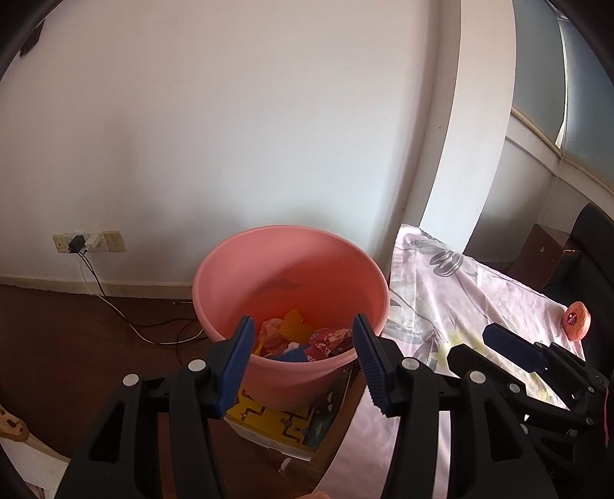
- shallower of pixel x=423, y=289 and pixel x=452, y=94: Pixel x=423, y=289
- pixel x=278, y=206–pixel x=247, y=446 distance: 28.7 inches
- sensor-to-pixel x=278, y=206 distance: 27.4 inches
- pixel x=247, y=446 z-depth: 20.2 inches
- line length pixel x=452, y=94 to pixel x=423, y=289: 21.3 inches
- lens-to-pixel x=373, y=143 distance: 23.8 inches
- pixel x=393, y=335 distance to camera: 9.6 inches
